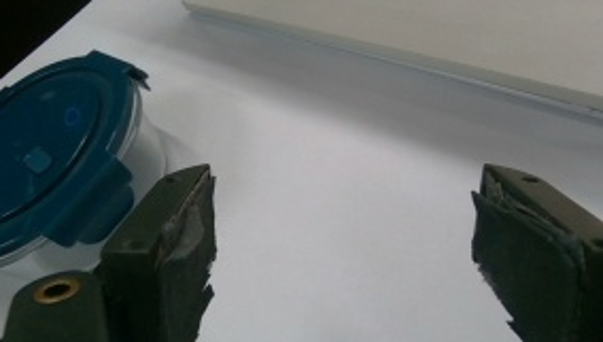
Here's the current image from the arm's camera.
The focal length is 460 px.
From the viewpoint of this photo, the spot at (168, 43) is 40.8cm away.
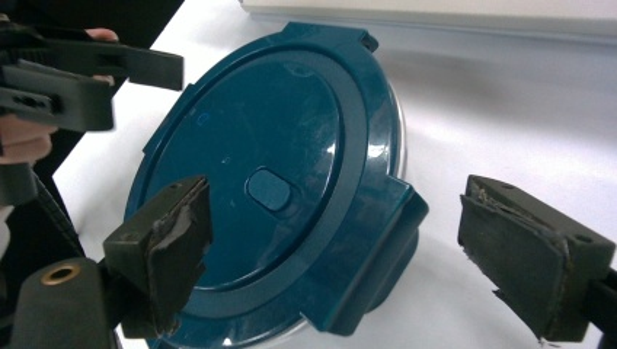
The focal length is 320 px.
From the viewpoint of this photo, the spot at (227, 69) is 16.9cm away.
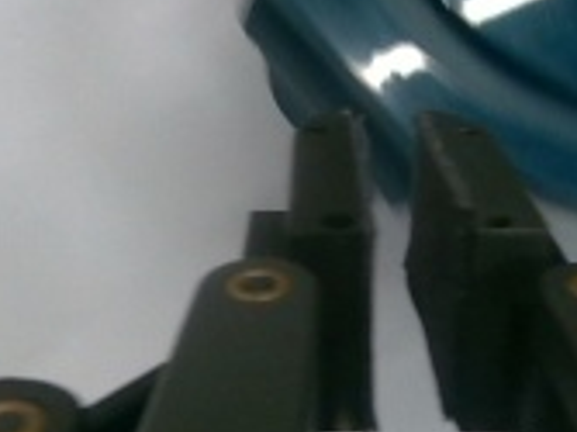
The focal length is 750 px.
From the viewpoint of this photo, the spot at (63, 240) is 18.1cm away.
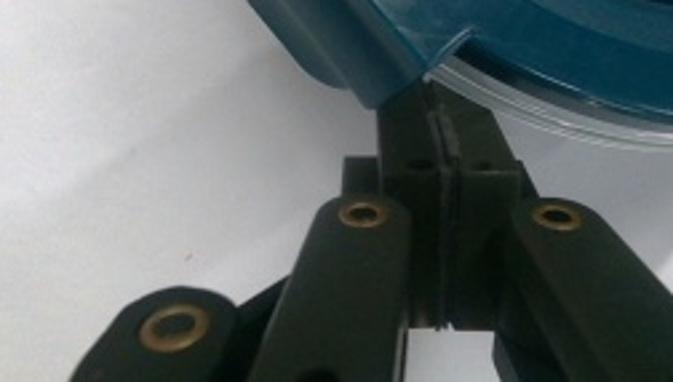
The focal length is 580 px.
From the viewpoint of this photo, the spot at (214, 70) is 13.5cm away.
